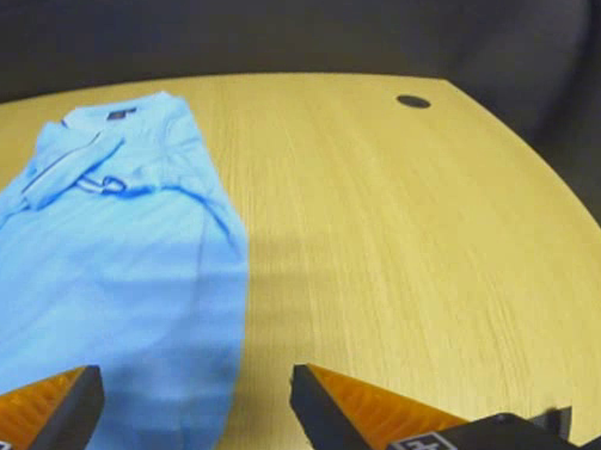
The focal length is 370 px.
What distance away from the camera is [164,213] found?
0.329 m

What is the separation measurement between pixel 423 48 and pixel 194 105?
1.566 feet

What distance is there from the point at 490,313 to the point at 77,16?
722 mm

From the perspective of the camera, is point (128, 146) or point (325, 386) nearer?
point (325, 386)

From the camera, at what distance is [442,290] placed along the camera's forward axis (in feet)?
0.968

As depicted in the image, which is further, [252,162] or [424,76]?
[424,76]

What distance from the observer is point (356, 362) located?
242 millimetres

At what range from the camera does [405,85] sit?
0.639 metres

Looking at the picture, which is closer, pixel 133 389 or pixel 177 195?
pixel 133 389

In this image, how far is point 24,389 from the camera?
3.50 inches

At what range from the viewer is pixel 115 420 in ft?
0.582

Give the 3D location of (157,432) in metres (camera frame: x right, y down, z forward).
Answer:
(-0.080, 0.150, 0.178)

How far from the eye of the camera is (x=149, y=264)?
0.281m

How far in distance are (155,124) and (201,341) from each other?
35.6 cm

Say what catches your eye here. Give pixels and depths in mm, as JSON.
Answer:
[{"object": "shirt", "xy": [106, 299], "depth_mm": 249}]

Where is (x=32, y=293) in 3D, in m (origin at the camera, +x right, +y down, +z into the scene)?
(-0.220, 0.065, 0.237)

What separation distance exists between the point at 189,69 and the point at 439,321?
61.2 cm

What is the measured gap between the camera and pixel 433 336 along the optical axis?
0.262 meters
